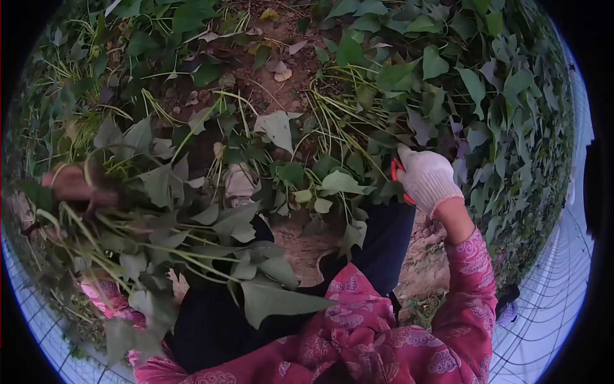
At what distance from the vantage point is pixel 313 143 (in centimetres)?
40.6

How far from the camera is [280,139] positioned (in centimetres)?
27.9

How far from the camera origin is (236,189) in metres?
0.420

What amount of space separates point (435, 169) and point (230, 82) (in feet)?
1.117

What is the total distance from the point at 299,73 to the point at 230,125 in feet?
0.580

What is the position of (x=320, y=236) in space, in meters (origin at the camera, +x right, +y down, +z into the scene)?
(0.064, 0.143, 0.600)

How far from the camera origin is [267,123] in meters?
0.272

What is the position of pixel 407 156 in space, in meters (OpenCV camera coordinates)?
(0.166, -0.053, 0.269)

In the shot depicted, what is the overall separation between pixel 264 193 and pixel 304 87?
0.230 metres

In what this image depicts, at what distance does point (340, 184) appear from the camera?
243mm

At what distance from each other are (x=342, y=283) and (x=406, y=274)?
60.8cm

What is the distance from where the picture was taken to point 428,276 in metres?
0.790

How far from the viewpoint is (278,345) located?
0.566 ft

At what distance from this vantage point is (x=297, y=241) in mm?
614

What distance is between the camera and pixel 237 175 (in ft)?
1.352

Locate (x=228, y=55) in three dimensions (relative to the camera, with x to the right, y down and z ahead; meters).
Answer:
(-0.123, -0.231, 0.261)
